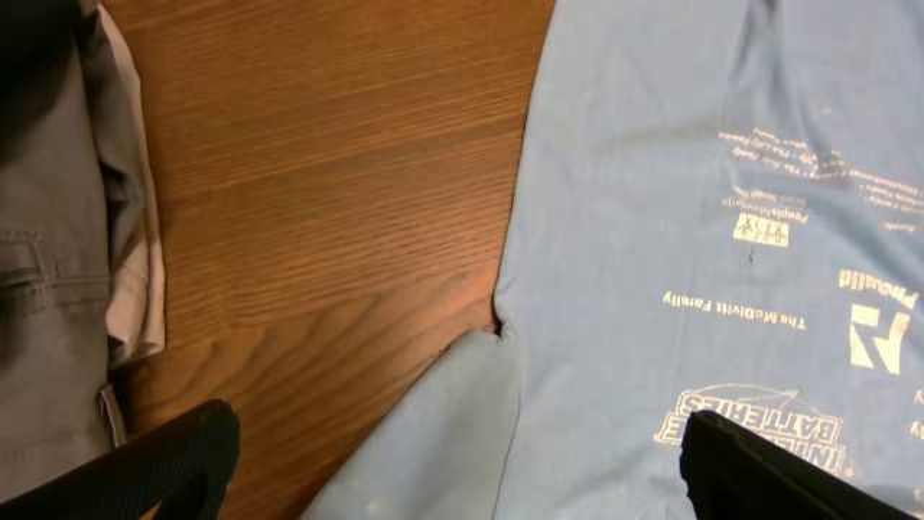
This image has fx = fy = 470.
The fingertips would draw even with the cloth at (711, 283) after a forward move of 7.8 inches.
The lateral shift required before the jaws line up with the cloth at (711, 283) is 6.4 inches to the right.
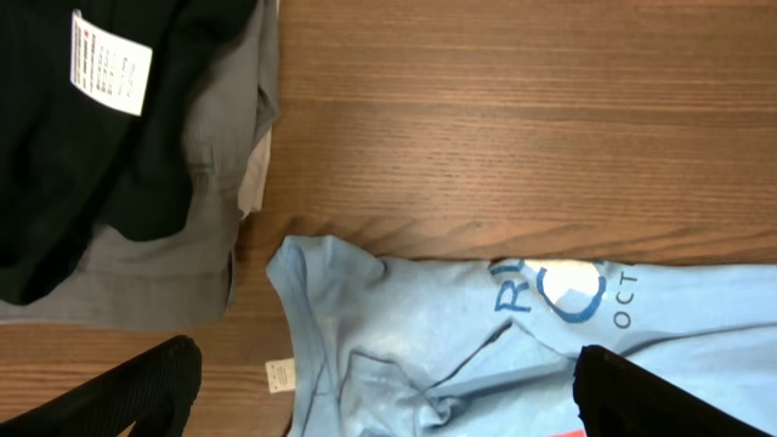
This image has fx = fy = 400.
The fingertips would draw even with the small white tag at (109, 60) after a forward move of 3.2 inches.
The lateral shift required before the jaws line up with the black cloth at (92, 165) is 4.8 inches to the left.
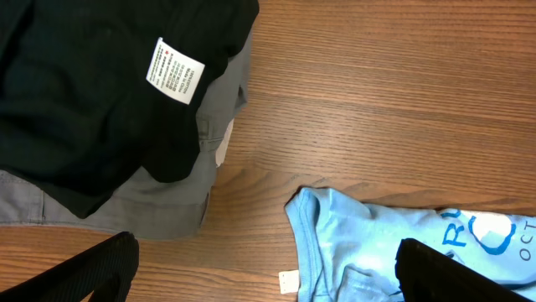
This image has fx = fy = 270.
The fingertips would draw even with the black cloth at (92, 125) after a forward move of 3.5 inches.
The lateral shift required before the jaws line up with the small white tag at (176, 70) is 2.0 inches to the left.
